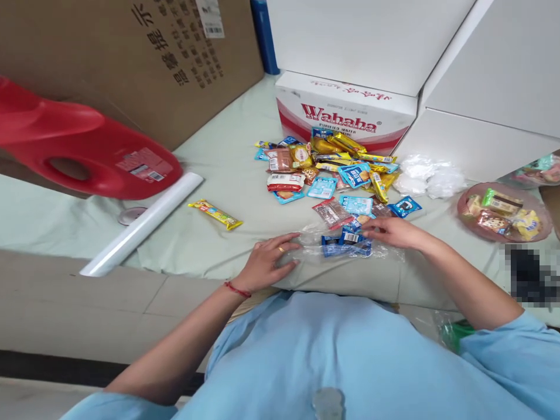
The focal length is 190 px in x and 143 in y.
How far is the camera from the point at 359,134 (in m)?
0.46

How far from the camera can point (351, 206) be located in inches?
17.61

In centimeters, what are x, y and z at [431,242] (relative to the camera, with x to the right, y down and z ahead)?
(25.1, 7.5, 25.4)

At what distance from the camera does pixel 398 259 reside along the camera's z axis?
36.2 cm

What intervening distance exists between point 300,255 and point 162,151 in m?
0.42

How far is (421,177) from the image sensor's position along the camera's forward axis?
41.2 centimetres

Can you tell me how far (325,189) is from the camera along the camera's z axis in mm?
483

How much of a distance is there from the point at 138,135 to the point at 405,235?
55.8 cm

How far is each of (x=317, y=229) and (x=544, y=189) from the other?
0.79 meters

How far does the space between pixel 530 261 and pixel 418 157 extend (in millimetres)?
491

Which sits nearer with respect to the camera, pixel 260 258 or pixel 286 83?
pixel 260 258

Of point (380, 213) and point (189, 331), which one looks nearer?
point (189, 331)

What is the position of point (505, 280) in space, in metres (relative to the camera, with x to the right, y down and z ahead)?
(0.594, 0.257, 0.340)

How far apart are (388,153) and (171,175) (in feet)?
1.88

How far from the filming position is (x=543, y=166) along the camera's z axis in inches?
12.14

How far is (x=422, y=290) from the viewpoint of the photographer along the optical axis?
33.5 cm

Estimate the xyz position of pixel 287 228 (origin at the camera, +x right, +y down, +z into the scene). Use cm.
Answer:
(2.1, 5.9, 46.8)

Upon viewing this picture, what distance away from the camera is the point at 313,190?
1.624 feet

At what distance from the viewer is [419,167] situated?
40.4cm

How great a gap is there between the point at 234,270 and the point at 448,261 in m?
0.41
